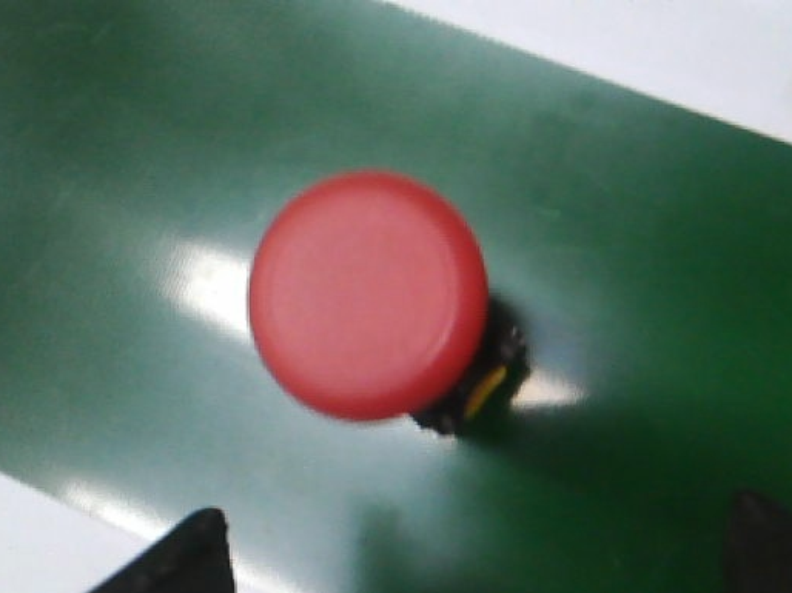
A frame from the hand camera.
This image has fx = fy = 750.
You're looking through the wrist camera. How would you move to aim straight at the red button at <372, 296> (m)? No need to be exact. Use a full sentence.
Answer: The planar move that aligns the end effector with the red button at <372, 296> is 0.02 meters left and 0.04 meters up.
